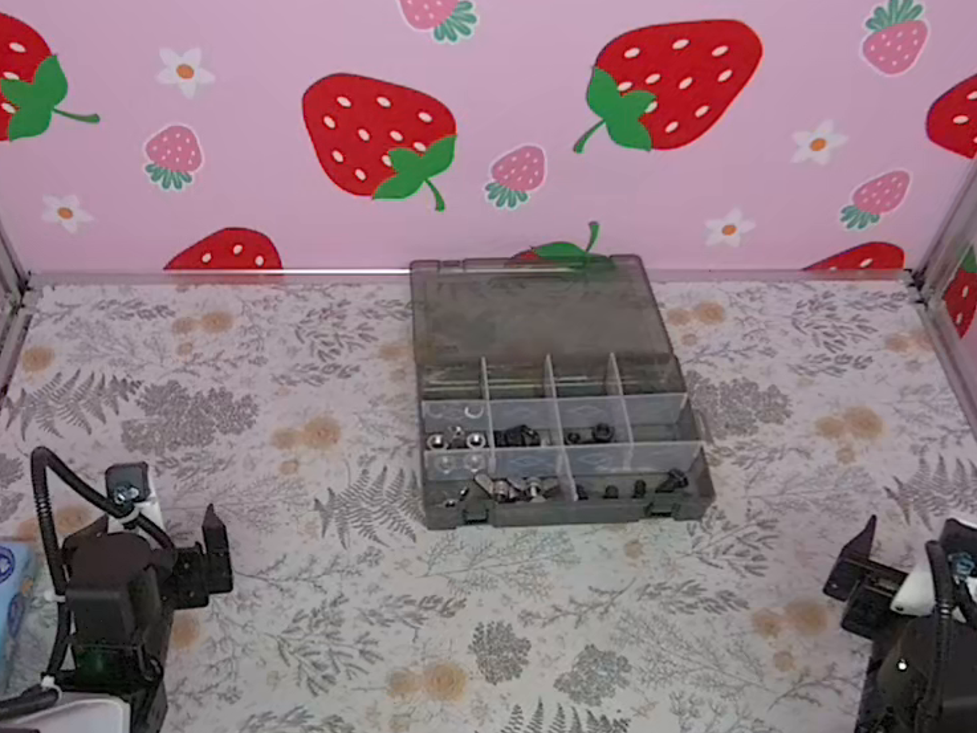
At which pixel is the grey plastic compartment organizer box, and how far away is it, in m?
(556, 390), 1.152 m
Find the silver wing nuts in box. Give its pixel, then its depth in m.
(508, 488), 1.023 m
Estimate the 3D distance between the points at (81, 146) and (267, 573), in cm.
53.3
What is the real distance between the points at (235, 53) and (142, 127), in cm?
14.9
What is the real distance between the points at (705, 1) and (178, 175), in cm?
62.3
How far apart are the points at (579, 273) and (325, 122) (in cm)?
38.6
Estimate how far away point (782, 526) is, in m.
1.01
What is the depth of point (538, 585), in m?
0.96
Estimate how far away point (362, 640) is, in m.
0.93
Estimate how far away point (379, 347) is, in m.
1.17
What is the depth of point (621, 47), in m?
1.04
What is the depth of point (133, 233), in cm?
121.3
